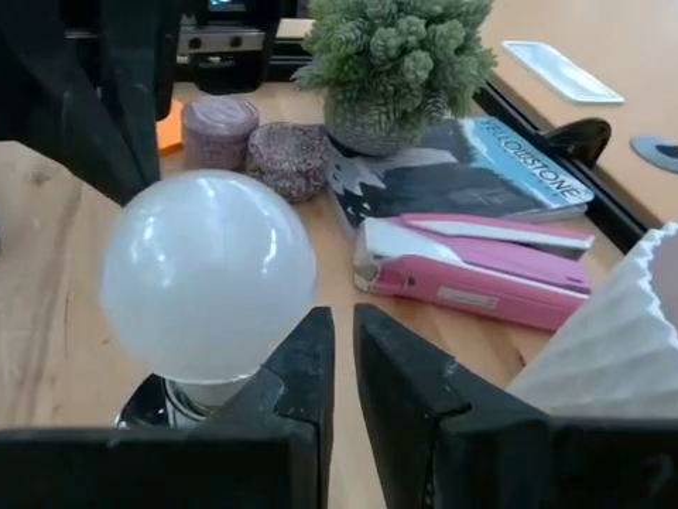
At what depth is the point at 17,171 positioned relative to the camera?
32.5 centimetres

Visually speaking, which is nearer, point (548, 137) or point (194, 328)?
point (194, 328)

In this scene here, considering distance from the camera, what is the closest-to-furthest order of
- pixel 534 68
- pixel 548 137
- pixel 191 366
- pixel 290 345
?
pixel 290 345, pixel 191 366, pixel 548 137, pixel 534 68

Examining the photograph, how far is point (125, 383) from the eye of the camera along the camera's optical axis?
229mm

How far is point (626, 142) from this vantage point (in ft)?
1.757

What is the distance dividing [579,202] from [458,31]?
178 mm

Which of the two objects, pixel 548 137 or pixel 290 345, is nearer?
pixel 290 345

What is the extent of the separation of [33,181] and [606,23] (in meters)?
0.973

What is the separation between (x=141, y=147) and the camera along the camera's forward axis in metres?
0.140

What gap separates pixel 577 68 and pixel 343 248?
54.4 centimetres

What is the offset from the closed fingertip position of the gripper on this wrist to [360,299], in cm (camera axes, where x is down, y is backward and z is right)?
(1.1, -19.0, 1.2)

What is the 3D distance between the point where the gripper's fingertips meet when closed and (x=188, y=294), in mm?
37

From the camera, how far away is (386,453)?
87mm

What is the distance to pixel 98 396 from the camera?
8.73 inches

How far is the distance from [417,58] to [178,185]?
0.233 metres

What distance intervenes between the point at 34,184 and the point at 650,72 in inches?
32.06

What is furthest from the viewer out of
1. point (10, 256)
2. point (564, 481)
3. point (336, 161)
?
point (336, 161)

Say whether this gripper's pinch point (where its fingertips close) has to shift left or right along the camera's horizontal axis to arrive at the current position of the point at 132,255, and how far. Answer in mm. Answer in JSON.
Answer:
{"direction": "left", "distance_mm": 49}

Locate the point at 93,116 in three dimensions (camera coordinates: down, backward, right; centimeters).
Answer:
(-4.3, -13.7, -7.7)

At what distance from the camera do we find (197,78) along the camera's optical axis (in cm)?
22.2

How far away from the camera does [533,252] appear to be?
1.047 feet

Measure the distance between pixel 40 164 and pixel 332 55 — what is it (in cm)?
23.8

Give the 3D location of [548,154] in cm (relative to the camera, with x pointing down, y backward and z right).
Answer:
(-9.3, -44.2, 19.3)

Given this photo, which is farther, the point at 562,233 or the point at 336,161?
the point at 336,161

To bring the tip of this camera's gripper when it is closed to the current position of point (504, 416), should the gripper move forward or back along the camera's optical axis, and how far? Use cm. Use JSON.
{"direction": "back", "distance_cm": 5.0}

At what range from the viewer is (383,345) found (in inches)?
3.28

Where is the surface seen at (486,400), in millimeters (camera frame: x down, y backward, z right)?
(20, -64, 20)
